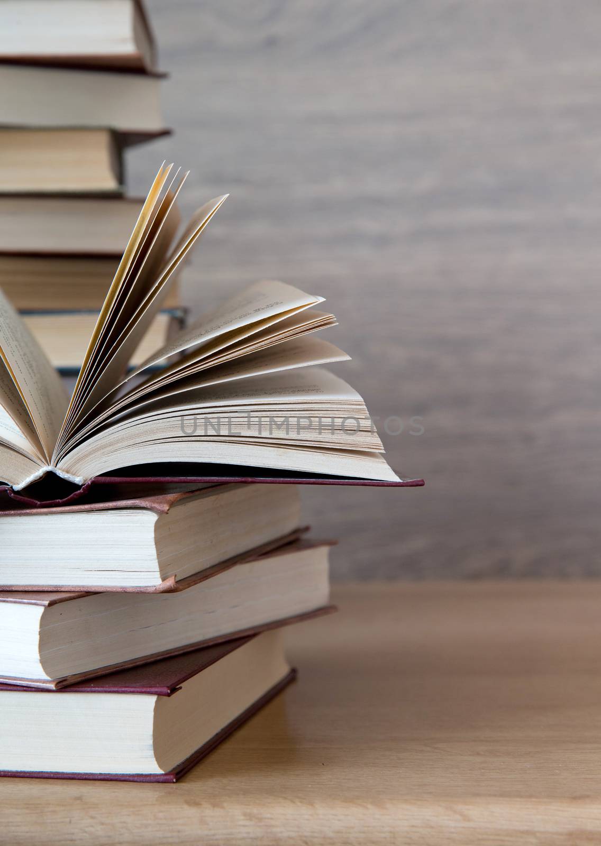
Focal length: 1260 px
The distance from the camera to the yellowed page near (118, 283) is 54 cm.
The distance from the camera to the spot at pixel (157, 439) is 53 cm.
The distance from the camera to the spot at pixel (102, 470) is 53 cm.
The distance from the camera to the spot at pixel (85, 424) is 54 cm.
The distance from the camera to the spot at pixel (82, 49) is 68 cm.
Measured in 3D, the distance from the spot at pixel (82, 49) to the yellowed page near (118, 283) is 21 cm.
